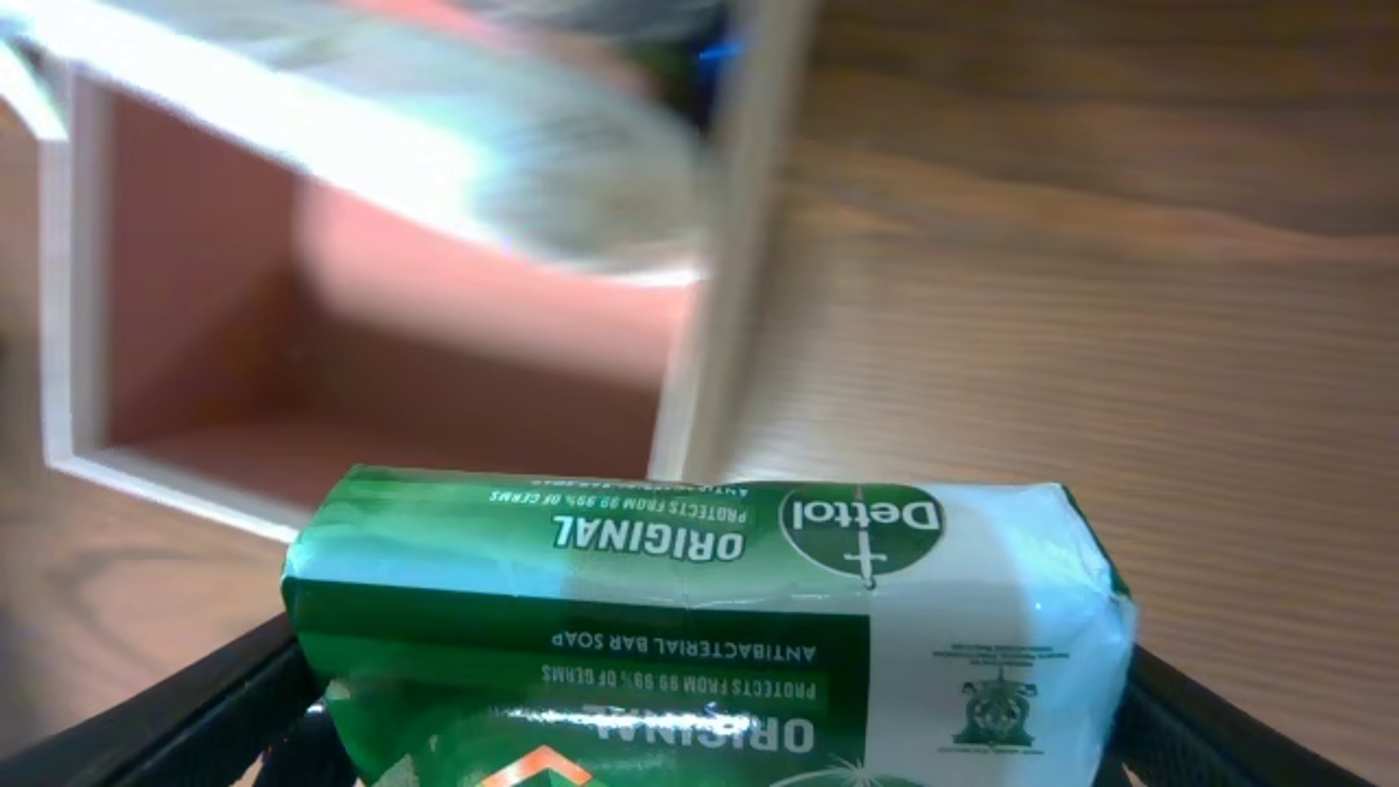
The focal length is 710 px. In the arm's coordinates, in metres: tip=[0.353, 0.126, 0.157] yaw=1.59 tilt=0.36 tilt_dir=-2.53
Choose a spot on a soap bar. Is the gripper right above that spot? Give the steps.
Soap bar: pixel (571, 632)
Going straight down, the gripper lands at: (691, 650)
Gap right in the image ≈ -0.007 m
Gap up in the image ≈ 0.014 m
Image right, in the arm's axes = (cos(yaw), sin(yaw)) = (cos(1.59), sin(1.59)) = (-0.019, 1.000)
Image up, in the arm's axes = (-sin(yaw), cos(yaw)) = (-1.000, -0.019)
Move = gap right × image right + gap up × image up = -0.007 × (-0.019, 1.000) + 0.014 × (-1.000, -0.019) = (-0.014, -0.007) m
New position = tip + move = (0.353, 0.126) + (-0.014, -0.007) = (0.339, 0.119) m
Distance to move = √((-0.014)² + (-0.007)²) = 0.016 m
Lined up (within 0.02 m)? 0.016 < 0.02, so yes
